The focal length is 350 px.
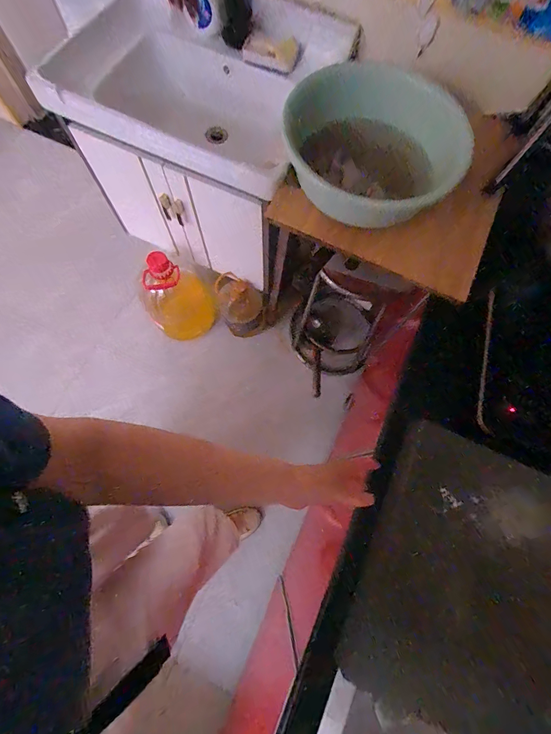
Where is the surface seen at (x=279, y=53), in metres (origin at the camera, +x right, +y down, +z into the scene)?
(0.012, -0.819, 0.877)

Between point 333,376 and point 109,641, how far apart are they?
3.171 feet

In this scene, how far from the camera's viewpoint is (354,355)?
1265 millimetres

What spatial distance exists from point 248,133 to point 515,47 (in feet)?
2.442

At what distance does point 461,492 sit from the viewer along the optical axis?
0.760 metres

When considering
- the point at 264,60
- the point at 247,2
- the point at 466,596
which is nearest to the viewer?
the point at 466,596

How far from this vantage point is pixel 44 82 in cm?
69.2

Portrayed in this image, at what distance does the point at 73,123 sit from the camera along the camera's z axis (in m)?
0.785

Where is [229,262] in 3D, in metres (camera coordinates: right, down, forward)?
(-0.164, -0.379, 1.248)

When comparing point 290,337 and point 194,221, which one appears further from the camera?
point 290,337

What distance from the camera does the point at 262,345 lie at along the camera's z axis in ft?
4.474

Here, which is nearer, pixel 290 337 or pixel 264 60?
pixel 264 60

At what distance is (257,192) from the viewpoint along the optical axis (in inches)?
30.40

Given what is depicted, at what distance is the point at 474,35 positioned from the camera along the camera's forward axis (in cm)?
72.1

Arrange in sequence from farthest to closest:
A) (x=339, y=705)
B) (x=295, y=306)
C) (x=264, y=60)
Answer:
(x=295, y=306) → (x=264, y=60) → (x=339, y=705)

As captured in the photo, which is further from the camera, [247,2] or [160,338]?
[160,338]

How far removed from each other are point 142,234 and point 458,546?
1203 mm

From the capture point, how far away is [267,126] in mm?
1095

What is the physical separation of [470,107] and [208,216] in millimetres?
730

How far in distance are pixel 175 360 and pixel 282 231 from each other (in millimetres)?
722

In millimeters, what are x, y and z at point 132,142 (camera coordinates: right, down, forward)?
(-316, -501, 770)

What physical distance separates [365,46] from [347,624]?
4.242 feet

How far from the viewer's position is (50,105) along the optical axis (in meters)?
0.744
